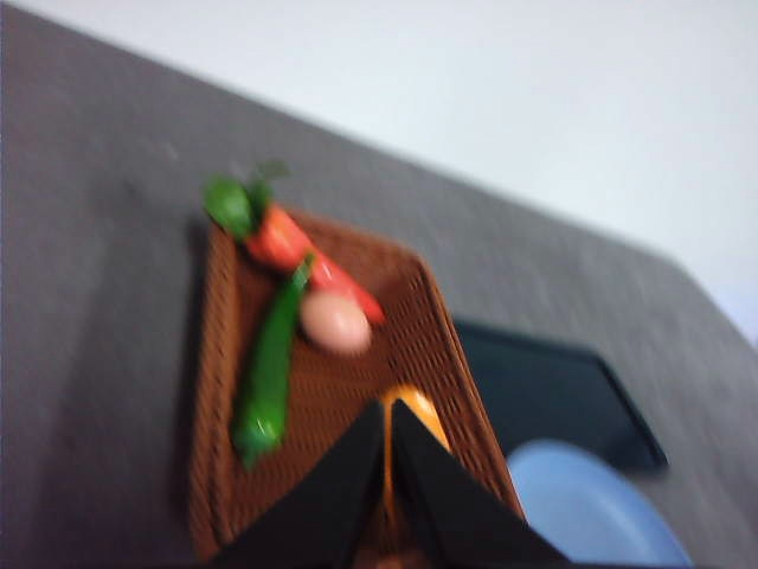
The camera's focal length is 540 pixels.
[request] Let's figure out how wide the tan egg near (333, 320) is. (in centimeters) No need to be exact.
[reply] 6 cm.
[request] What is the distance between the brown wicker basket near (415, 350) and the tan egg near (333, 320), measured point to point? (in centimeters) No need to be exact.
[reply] 8 cm.
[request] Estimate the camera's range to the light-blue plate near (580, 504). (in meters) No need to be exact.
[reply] 0.46 m.
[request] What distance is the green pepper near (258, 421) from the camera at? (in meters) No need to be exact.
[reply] 0.31 m.
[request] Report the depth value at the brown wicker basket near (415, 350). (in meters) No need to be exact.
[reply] 0.44 m.
